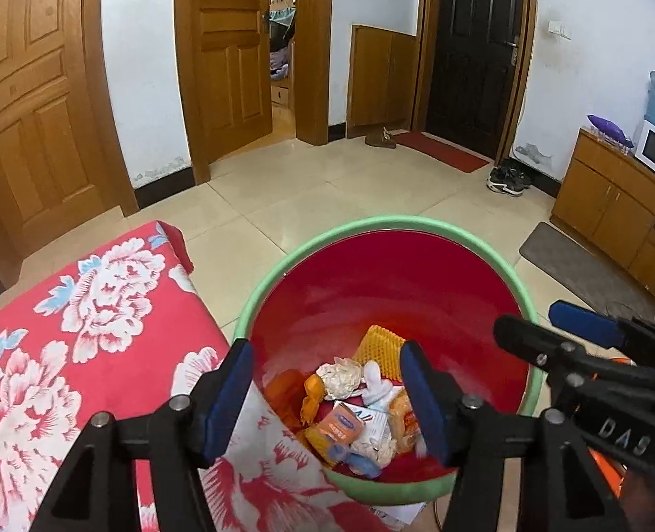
Measured in 3D, the distance from point (434, 139) to point (81, 228) is 8.7 ft.
In terms of distance to the camera, between point (202, 167) and point (280, 139) the larger belongs to point (280, 139).
Depth-wise, of point (112, 134) and point (126, 179), the nearer is point (112, 134).
Of point (434, 139) and point (81, 228), the one with the larger depth is point (434, 139).
Relative to the camera, point (468, 38) sits at a depth of 5.2 ft.
Measured in 3D, the distance from point (280, 139) to point (468, 38) is 5.7 ft.
